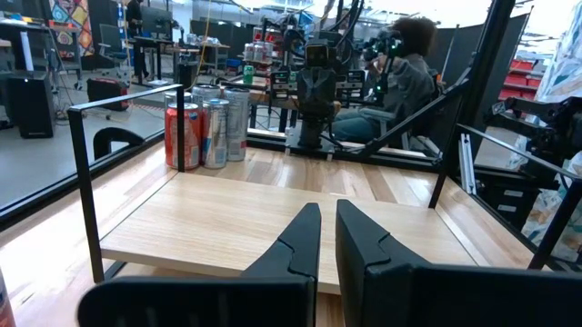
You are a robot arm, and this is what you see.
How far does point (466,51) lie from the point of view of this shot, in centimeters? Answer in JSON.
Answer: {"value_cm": 354.4}
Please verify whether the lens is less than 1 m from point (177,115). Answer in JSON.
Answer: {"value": true}
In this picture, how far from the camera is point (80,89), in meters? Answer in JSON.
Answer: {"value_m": 4.402}
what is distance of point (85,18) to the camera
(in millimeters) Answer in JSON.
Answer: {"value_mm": 4014}
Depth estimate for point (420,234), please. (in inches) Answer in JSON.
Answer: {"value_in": 14.7}
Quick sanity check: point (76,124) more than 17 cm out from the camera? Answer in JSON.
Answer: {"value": true}
